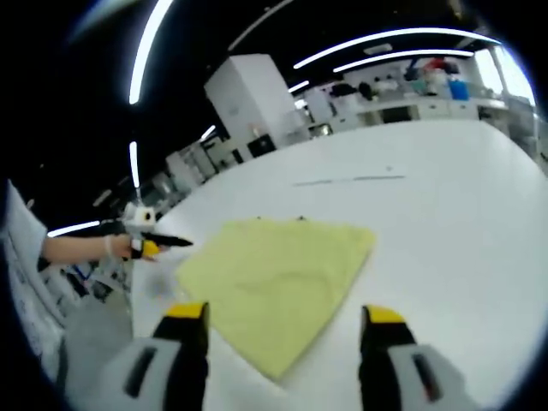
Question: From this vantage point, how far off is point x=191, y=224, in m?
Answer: Approximately 0.669 m

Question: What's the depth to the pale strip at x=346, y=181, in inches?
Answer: Approximately 14.9 in

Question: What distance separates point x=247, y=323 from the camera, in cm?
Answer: Approximately 18.6 cm

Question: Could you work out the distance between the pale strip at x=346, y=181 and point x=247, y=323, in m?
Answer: Approximately 0.340 m

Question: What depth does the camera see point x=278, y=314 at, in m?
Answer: Approximately 0.179 m

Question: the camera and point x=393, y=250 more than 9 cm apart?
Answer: Yes

